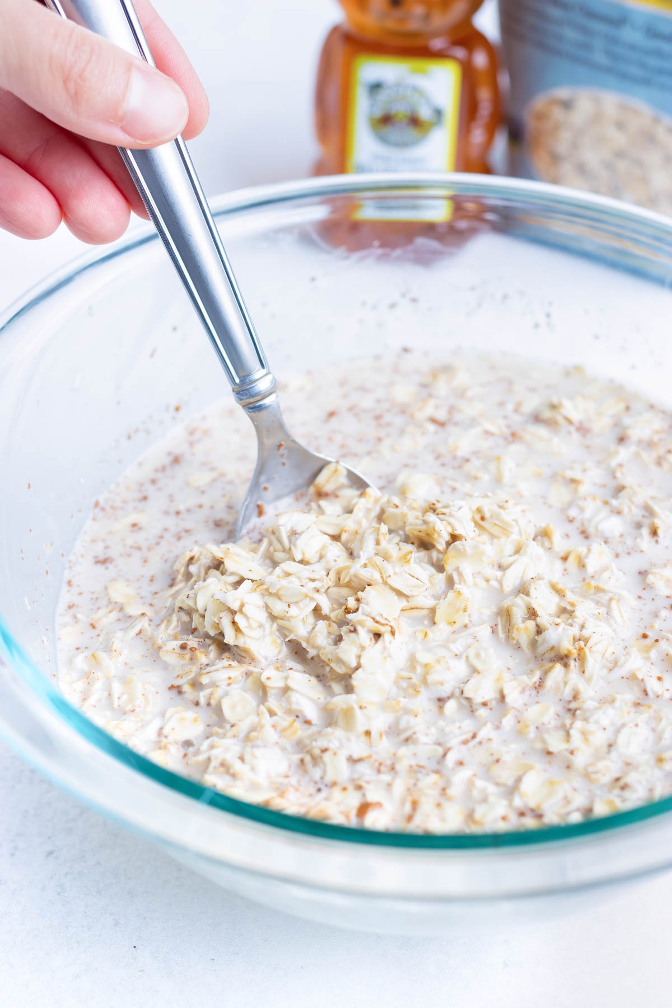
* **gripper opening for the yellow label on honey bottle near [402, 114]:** 0.045 m.
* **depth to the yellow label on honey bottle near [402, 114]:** 0.573 m.
